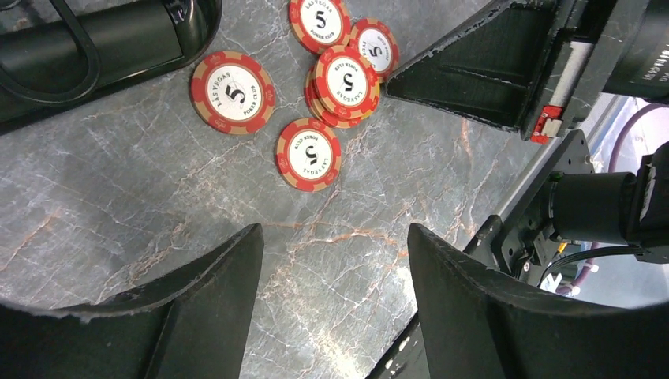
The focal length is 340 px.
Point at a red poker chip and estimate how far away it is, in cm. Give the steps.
Location: (308, 146)
Edges: (308, 118), (308, 191)
Size in the image = 191 − 118 = 73 px
Actual size ≈ 3.9 cm
Depth = focal length × actual size ÷ size in the image = 340 × 3.9 ÷ 73 = 18.2 cm
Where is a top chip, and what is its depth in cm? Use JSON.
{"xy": [310, 25], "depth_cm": 18.5}
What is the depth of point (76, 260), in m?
0.130
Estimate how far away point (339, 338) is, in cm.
19.9
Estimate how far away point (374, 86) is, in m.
0.199
